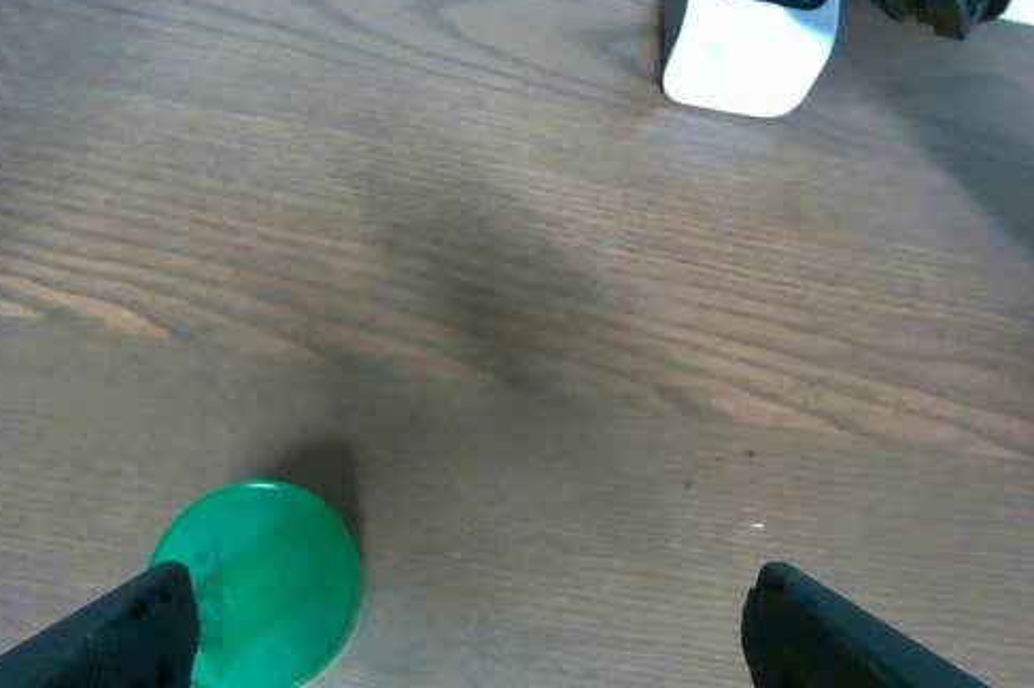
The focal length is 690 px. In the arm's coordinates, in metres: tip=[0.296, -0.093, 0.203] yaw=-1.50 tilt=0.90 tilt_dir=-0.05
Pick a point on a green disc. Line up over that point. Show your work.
Green disc: pixel (260, 540)
Spot straight below the gripper: (386, 651)
Gap right in the image: about -0.045 m
Gap up in the image: about 0.028 m
Image right, in the arm's axes = (cos(yaw), sin(yaw)) = (cos(-1.50), sin(-1.50)) = (0.071, -0.997)
Image up, in the arm's axes = (-sin(yaw), cos(yaw)) = (0.997, 0.071)
Move = gap right * image right + gap up * image up = -0.045 * (0.071, -0.997) + 0.028 * (0.997, 0.071) = (0.025, 0.047) m
New position = tip + move = (0.296, -0.093) + (0.025, 0.047) = (0.321, -0.046) m
Distance to move = sqrt(0.025^2 + 0.047^2) = 0.053 m
Lined up already (within 0.02 m)? 0.053 >= 0.02, so no
